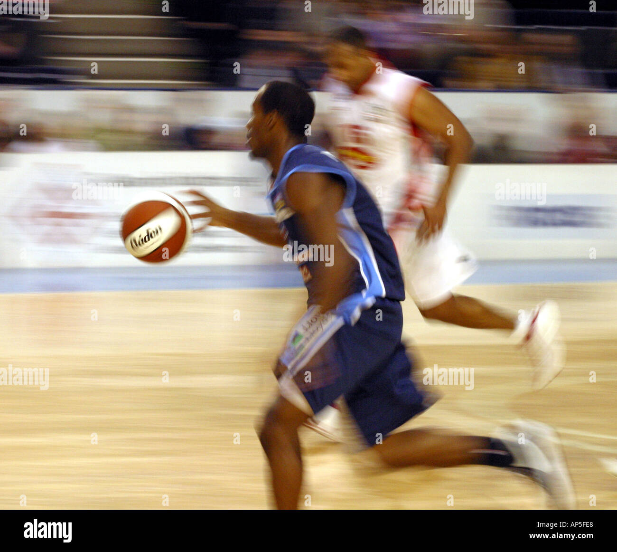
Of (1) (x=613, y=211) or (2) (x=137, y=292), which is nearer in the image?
(2) (x=137, y=292)

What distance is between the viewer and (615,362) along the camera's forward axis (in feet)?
35.8

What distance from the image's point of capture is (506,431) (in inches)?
239

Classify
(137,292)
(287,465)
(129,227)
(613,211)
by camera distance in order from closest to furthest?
(287,465) → (129,227) → (137,292) → (613,211)

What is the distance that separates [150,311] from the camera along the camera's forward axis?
14.2 m

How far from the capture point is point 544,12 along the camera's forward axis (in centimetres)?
2214

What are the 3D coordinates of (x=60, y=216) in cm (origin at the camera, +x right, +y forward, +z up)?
(-250, 1759, 60)

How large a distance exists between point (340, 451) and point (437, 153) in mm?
11889

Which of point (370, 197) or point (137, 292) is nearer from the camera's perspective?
point (370, 197)

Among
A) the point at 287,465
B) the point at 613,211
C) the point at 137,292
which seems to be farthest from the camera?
the point at 613,211

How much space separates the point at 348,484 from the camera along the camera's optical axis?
6.87 meters

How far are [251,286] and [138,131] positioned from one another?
8.52ft

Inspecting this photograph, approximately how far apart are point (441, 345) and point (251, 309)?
2995 mm

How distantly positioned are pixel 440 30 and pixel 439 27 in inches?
1.3

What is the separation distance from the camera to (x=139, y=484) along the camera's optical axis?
268 inches

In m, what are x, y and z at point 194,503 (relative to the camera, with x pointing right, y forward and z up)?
(-0.42, 6.41, -0.84)

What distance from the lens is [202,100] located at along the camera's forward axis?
19.1m

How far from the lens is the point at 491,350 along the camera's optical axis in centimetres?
1162

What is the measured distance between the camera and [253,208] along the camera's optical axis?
56.4 feet

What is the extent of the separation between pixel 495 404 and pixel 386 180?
5.73ft

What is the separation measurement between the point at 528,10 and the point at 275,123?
16842mm

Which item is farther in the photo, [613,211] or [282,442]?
[613,211]
